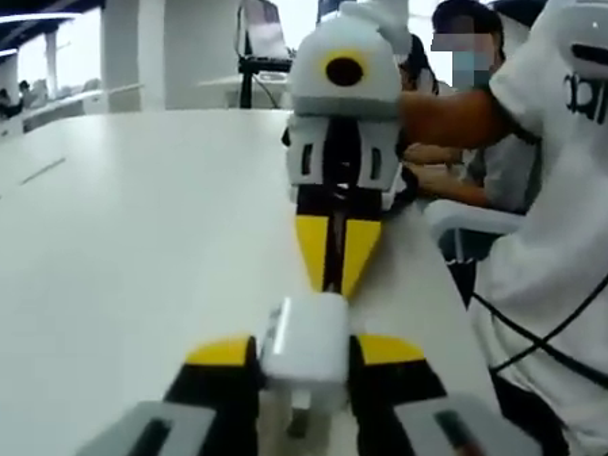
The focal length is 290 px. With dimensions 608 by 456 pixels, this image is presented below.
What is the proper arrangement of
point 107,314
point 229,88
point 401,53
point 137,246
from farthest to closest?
1. point 229,88
2. point 137,246
3. point 401,53
4. point 107,314

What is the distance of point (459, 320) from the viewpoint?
6.25 inches

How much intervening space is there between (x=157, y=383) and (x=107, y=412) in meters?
0.033

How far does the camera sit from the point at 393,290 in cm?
18.5

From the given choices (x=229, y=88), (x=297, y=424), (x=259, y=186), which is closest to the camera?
(x=297, y=424)

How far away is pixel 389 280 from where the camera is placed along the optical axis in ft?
0.633

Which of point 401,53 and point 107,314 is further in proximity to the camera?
point 401,53

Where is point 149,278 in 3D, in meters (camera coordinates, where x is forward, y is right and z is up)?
(0.177, -0.107, -0.037)

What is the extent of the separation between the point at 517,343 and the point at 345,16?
1.189 ft

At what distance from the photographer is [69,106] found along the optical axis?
1.967m

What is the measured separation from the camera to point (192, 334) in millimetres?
143

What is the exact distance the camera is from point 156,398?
0.106 m

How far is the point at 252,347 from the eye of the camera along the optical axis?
109 mm

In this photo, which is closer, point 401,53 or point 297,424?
point 297,424

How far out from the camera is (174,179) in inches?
12.60

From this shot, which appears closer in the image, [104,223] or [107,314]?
[107,314]

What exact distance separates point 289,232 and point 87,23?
5.849 m

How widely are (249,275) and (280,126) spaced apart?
45.7 cm

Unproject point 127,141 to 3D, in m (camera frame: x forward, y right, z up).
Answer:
(0.464, -0.346, 0.164)

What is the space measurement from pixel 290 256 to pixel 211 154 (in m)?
0.262

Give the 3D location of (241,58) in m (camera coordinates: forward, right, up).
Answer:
(0.816, -0.208, 0.562)

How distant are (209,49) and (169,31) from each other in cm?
91.7

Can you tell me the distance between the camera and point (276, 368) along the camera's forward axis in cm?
10.0
